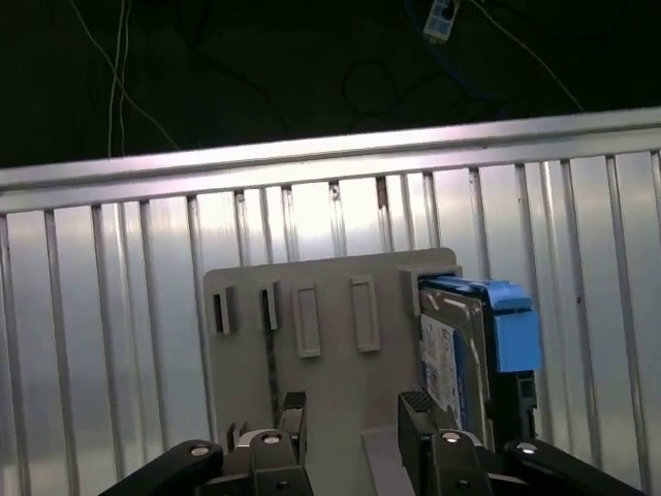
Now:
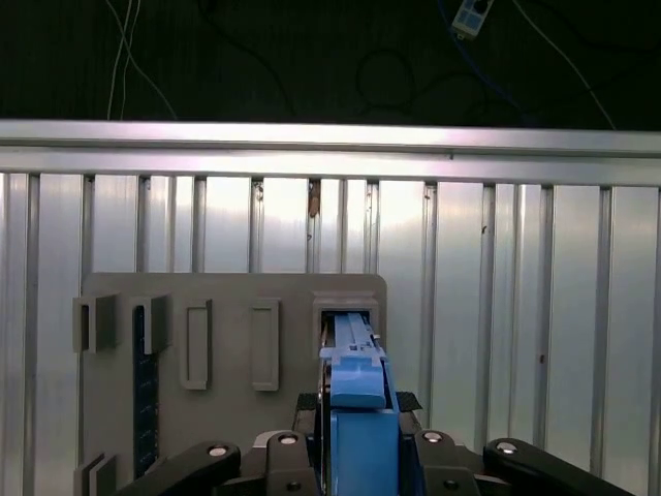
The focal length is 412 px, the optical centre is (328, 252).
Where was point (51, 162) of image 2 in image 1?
[157, 189]
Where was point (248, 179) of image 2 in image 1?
[326, 183]
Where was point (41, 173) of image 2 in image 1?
[150, 198]
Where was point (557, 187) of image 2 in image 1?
[572, 160]
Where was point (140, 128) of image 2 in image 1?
[231, 151]
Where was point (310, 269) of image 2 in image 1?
[386, 250]
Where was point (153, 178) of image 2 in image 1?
[246, 191]
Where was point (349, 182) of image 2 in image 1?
[408, 176]
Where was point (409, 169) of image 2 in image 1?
[455, 160]
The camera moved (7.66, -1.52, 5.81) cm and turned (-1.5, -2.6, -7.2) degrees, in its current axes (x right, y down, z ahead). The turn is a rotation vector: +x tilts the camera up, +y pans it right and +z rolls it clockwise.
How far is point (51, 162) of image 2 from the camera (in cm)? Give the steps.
Same point in image 1: (157, 189)
Lens distortion: small
Corrected for the turn = (157, 189) rotated by (1.5, 2.6, 7.2) degrees = (187, 160)
Parallax in x = 187 − 51 = 136 px
Pixels from centre = 187 − 328 = -141 px
Depth = (focal length × move right − pixels from centre × move ahead) / parallax = (412 × 7.66 − (-141) × 5.81) / 136 = (3155.92 − (-819.21)) / 136 = 3975.13 / 136 = 29.2 cm
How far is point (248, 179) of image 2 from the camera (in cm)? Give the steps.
Same point in image 1: (326, 183)
Lens distortion: small
Corrected for the turn = (326, 183) rotated by (1.5, 2.6, 7.2) degrees = (354, 173)
Parallax in x = 354 − 248 = 106 px
Pixels from centre = 354 − 328 = 26 px
Depth = (focal length × move right − pixels from centre × move ahead) / parallax = (412 × 7.66 − 26 × 5.81) / 106 = (3155.92 − 151.06) / 106 = 3004.86 / 106 = 28.3 cm
